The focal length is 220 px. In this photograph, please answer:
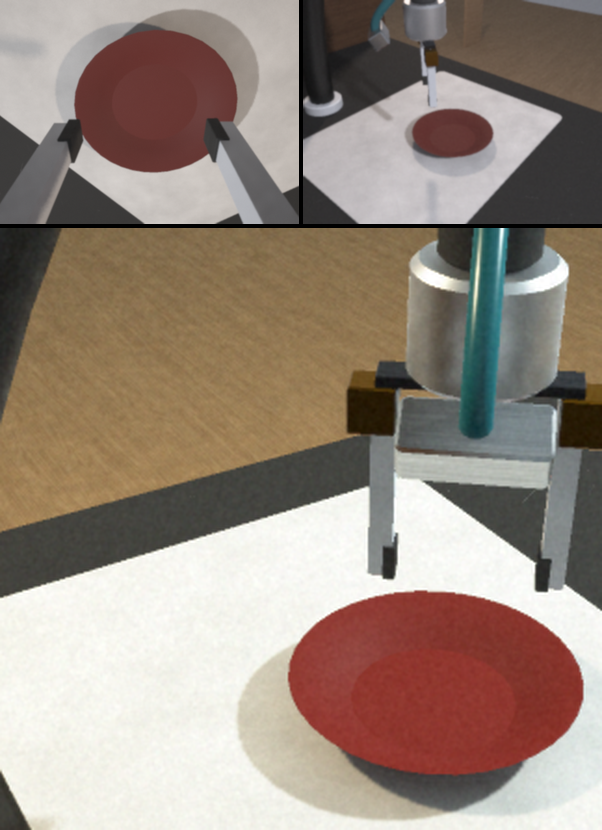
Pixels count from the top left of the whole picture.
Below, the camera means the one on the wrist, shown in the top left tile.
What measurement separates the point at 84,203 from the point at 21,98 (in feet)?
0.635

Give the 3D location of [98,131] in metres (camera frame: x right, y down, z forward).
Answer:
(-0.060, 0.023, 0.260)

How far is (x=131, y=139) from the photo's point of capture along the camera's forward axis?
0.913 feet

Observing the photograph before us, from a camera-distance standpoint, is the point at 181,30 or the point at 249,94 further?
the point at 249,94

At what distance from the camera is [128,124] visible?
270mm

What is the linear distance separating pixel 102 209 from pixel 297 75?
32.9cm

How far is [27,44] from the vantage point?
22.2 centimetres

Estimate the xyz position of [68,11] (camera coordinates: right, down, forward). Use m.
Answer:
(-0.077, -0.095, 0.209)

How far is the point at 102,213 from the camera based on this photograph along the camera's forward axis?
36.2 cm

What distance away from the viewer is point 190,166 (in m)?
0.314

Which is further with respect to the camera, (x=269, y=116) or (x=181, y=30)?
(x=269, y=116)

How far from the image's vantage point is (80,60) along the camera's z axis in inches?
9.16

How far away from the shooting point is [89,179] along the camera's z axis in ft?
1.049

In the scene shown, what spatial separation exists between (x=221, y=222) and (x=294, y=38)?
30.5 cm

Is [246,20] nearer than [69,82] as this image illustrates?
Yes

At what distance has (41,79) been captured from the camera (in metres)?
0.242

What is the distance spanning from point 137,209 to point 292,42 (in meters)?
0.307

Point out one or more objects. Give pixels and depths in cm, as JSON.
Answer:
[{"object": "plate", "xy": [154, 99], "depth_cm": 25.5}]
